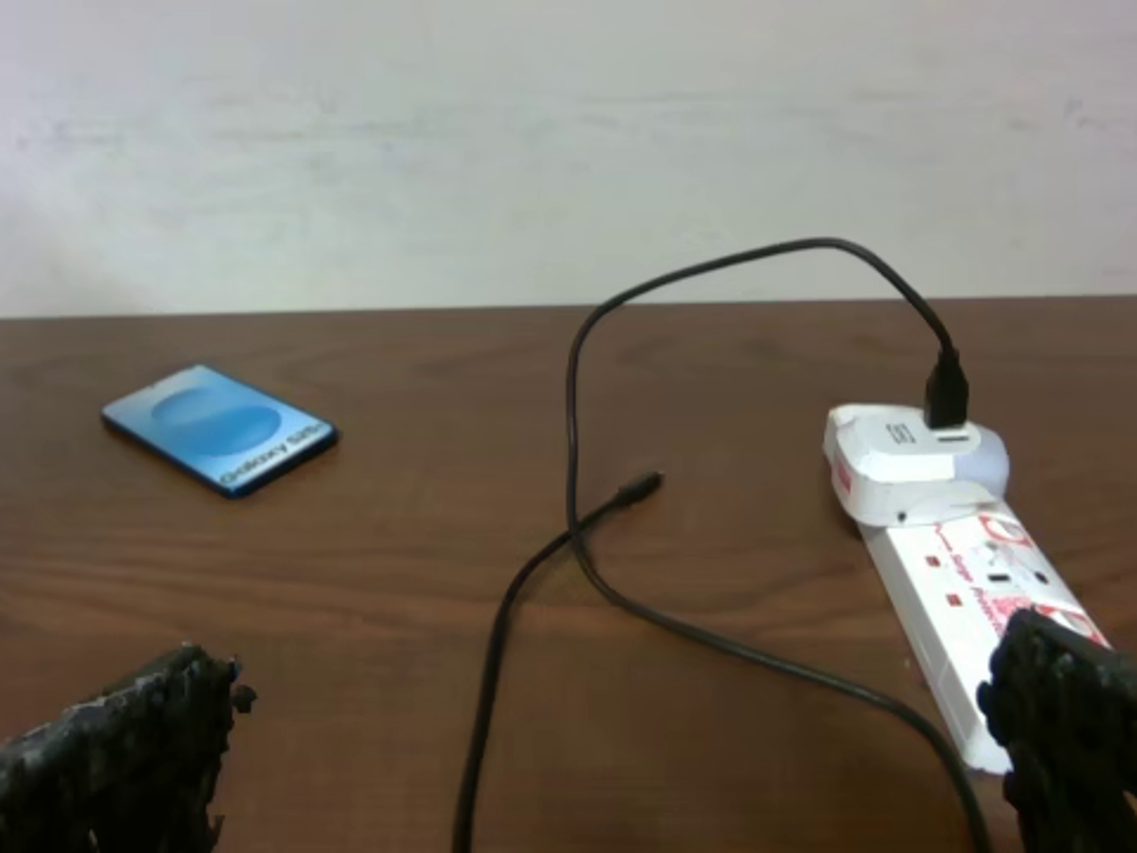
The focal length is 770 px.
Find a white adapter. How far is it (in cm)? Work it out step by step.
Position in the image: (917, 477)
Opposite edges: (894, 603), (1028, 538)
Apparent size = sqrt((1028 - 894)^2 + (603 - 538)^2) = 149 px
True size ≈ 6.4 cm
Depth = focal length * true size / apparent size = 770 * 6.4 / 149 = 33.1 cm
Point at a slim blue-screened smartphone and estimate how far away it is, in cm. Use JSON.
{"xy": [228, 434], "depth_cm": 44.2}
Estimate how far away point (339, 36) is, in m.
0.517
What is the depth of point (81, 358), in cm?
56.6
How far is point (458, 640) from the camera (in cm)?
32.1
